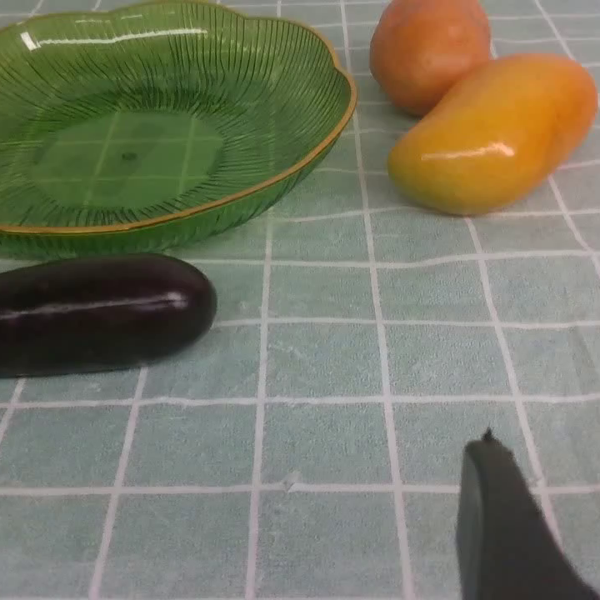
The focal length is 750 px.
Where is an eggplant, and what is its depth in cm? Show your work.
Pixel: (100, 313)
Opposite edges: (6, 272), (14, 376)
Apparent size = sqrt((14 - 6)^2 + (376 - 272)^2) = 104 px
True size ≈ 4.1 cm
Depth = focal length * true size / apparent size = 750 * 4.1 / 104 = 29.6 cm
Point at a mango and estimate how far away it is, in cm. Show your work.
Pixel: (507, 123)
Opposite edges: (451, 88), (542, 180)
Apparent size = sqrt((542 - 451)^2 + (180 - 88)^2) = 129 px
True size ≈ 6.4 cm
Depth = focal length * true size / apparent size = 750 * 6.4 / 129 = 37.2 cm
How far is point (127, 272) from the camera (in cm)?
28.7
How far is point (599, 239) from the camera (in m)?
0.349
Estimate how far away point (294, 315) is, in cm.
32.0
